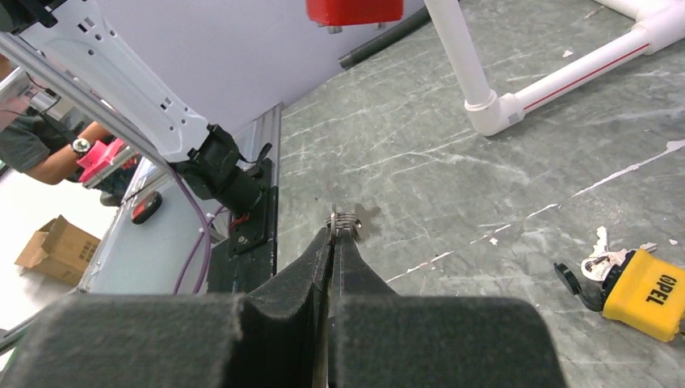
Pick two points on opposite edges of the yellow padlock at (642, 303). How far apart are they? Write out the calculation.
Actual size ≈ 4.6 cm
Endpoints: (633, 327), (660, 260)
Size in the image = √((660 − 633)² + (327 − 260)²) = 72 px
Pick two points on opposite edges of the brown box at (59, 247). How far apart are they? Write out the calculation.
Actual size ≈ 35.6 cm
Endpoints: (45, 274), (72, 225)
Size in the image = √((72 − 45)² + (274 − 225)²) = 56 px
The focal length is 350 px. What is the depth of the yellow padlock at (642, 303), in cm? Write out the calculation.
Distance = focal length × actual size ÷ size in the image = 350 × 4.6 ÷ 72 = 22.4 cm
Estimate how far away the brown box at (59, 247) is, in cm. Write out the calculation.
Distance = focal length × actual size ÷ size in the image = 350 × 35.6 ÷ 56 = 222.5 cm
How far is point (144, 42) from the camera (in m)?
0.67
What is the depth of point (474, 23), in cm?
56.0
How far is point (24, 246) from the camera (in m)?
2.32
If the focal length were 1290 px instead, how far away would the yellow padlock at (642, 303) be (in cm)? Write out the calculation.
Distance = focal length × actual size ÷ size in the image = 1290 × 4.6 ÷ 72 = 82.4 cm
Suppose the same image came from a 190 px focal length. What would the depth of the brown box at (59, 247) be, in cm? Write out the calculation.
Distance = focal length × actual size ÷ size in the image = 190 × 35.6 ÷ 56 = 120.8 cm
